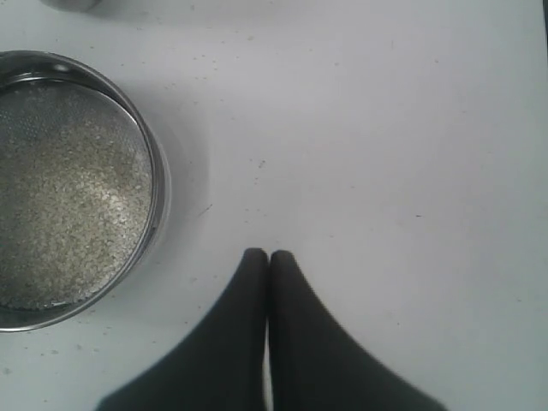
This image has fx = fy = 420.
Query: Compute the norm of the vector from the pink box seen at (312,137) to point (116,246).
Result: Not in this picture.
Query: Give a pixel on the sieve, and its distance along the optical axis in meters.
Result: (160,201), 0.362 m
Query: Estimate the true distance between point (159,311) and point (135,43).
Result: 0.249 m.
